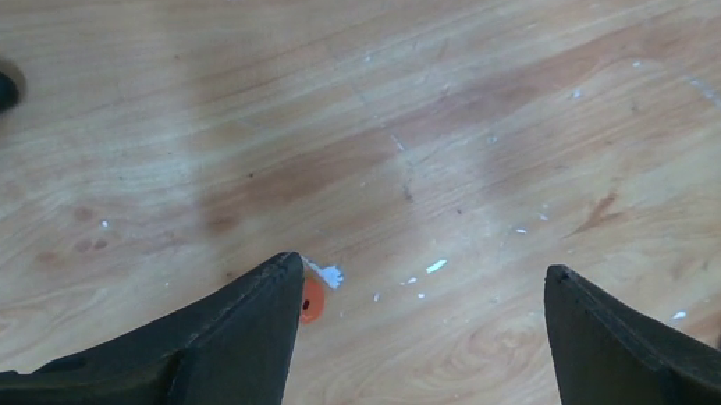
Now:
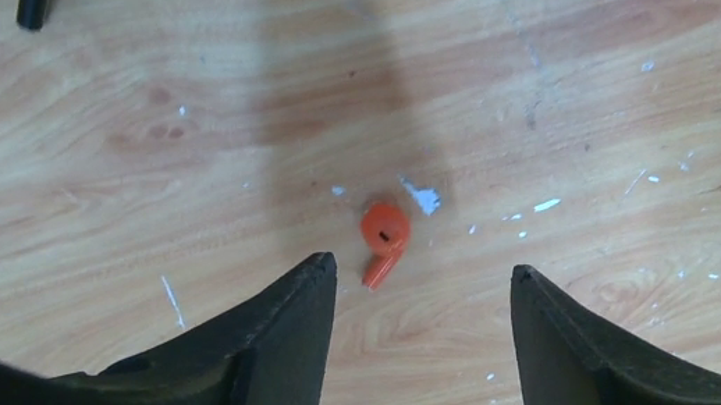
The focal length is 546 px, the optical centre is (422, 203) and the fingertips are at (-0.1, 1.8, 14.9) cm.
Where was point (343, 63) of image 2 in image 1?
[242, 167]
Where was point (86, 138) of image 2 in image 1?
[15, 260]
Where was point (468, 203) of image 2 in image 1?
[368, 274]
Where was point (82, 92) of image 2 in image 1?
[12, 219]
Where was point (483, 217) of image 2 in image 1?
[384, 285]
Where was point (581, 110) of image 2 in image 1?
[447, 181]
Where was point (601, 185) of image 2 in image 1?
[479, 242]
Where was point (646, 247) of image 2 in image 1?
[530, 291]
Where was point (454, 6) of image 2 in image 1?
[328, 111]
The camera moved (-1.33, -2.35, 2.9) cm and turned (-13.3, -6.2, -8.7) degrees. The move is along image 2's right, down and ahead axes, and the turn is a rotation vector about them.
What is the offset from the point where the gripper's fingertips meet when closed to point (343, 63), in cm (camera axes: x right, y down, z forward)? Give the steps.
Match in image 1: (242, 167)
Lens distortion: small
With the camera's turn undone = (242, 167) rotated by (13.3, 6.2, 8.7) degrees = (316, 15)
Shift in y = 15 - 63 = -48 px
Pixels from centre = 15 - 203 = -188 px
Depth = (focal length · move down - pixels from centre · move ahead) / shift = (546 · (-2.35) - (-188) · 2.9) / (-48) = (-1283.1 - (-545.2)) / (-48) = -737.9 / (-48) = 15.4 cm
Right of the camera = (x - centre x) · depth / focal length = (343 - 422) · 15.4 / 546 = -2.2 cm
Down from the camera = (y - centre y) · depth / focal length = (63 - 203) · 15.4 / 546 = -3.9 cm
From the fingertips = (right, down, depth) - fingertips = (-2.2, -3.9, 15.4) - (-0.1, 1.8, 14.9) = (-2.1, -5.7, 0.5) cm
Between the fingers? no
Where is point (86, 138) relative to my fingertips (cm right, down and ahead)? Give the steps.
Match in image 1: (15, 260)
Lens distortion: small
With the camera's turn undone = (15, 260) rotated by (13.3, 6.2, 8.7) degrees = (101, 79)
Shift in y = 79 - 138 = -59 px
Pixels from centre = 79 - 203 = -124 px
Depth = (focal length · move down - pixels from centre · move ahead) / shift = (546 · (-2.35) - (-124) · 2.9) / (-59) = (-1283.1 - (-359.6)) / (-59) = -923.5 / (-59) = 15.7 cm
Right of the camera = (x - centre x) · depth / focal length = (86 - 422) · 15.7 / 546 = -9.7 cm
Down from the camera = (y - centre y) · depth / focal length = (138 - 203) · 15.7 / 546 = -1.9 cm
From the fingertips = (right, down, depth) - fingertips = (-9.7, -1.9, 15.7) - (-0.1, 1.8, 14.9) = (-9.6, -3.7, 0.8) cm
Between the fingers? no
